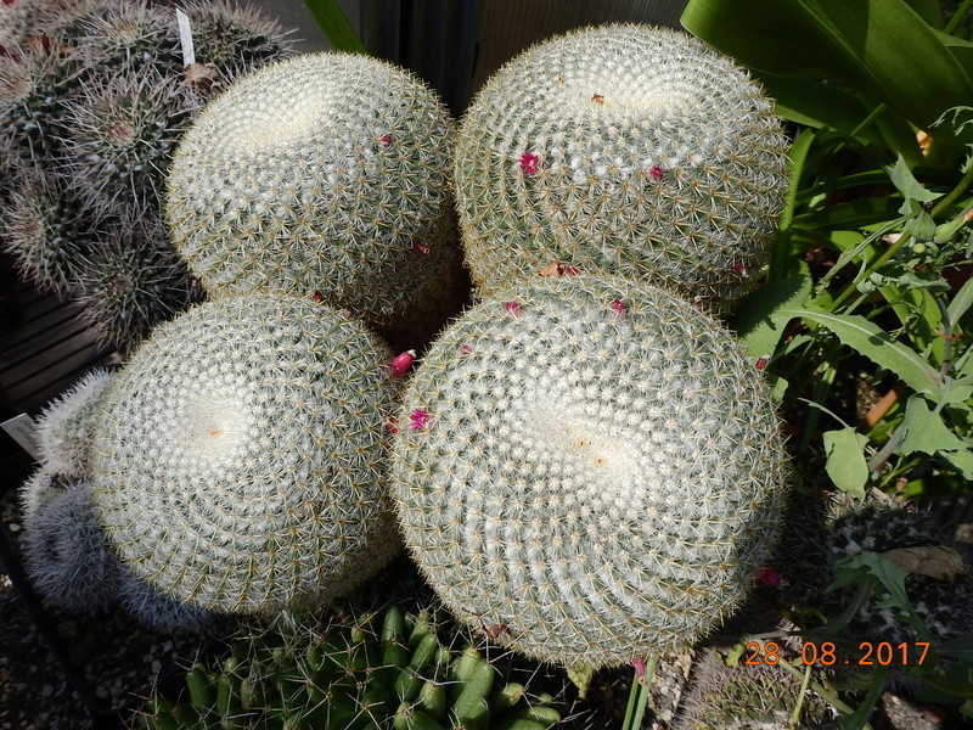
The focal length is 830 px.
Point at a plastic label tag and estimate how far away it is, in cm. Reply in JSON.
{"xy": [185, 38], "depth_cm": 37.3}
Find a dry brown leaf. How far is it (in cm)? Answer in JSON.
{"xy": [928, 561], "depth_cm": 30.6}
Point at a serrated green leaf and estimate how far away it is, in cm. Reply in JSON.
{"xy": [877, 347], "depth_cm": 29.4}
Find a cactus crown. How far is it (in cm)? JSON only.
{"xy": [586, 470], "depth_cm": 22.9}
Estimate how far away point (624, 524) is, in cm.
22.5
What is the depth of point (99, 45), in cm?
38.1
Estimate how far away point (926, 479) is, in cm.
36.6
